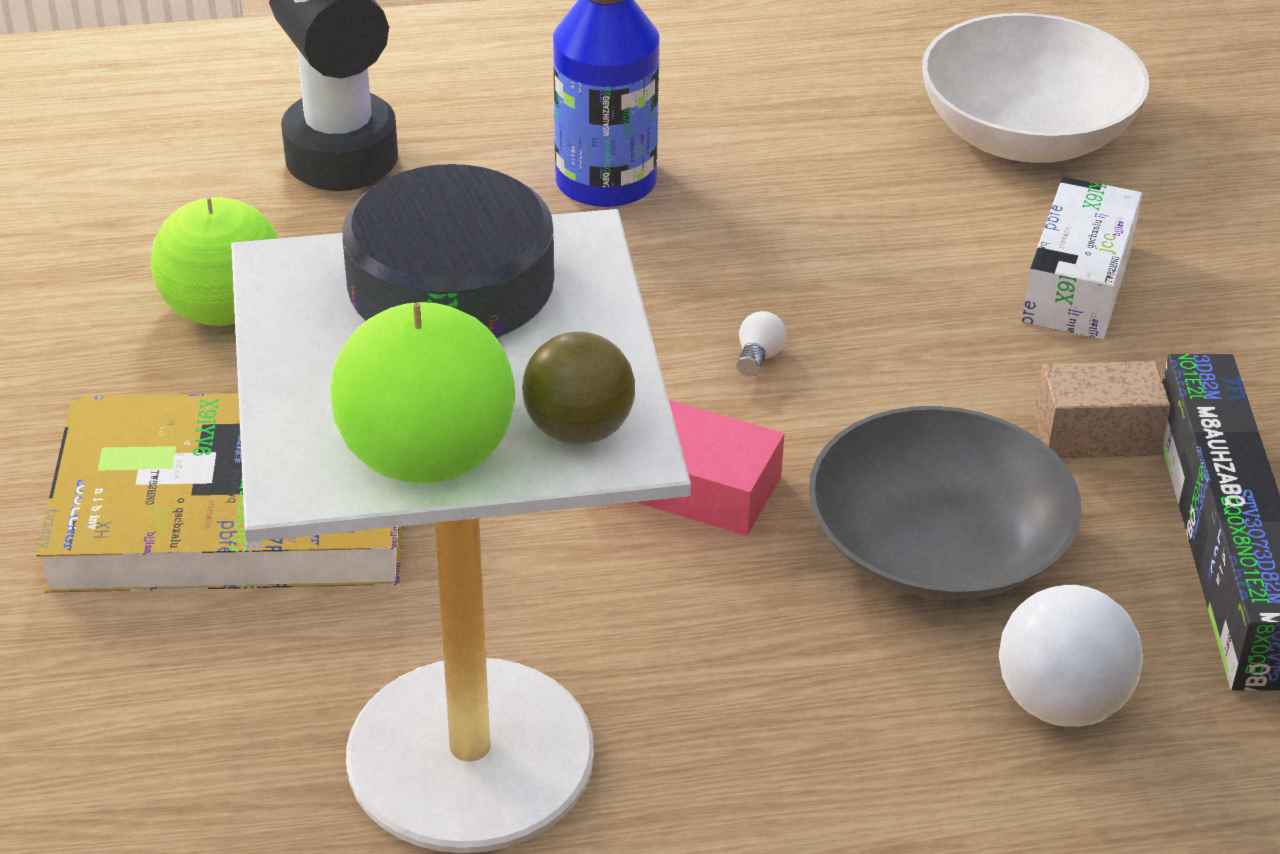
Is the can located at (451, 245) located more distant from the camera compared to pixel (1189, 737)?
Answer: no
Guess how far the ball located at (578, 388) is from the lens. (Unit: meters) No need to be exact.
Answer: 0.83
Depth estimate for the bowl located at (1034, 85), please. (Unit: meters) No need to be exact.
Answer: 1.49
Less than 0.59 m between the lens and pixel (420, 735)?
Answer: no
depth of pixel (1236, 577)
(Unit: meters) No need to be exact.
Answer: 1.09
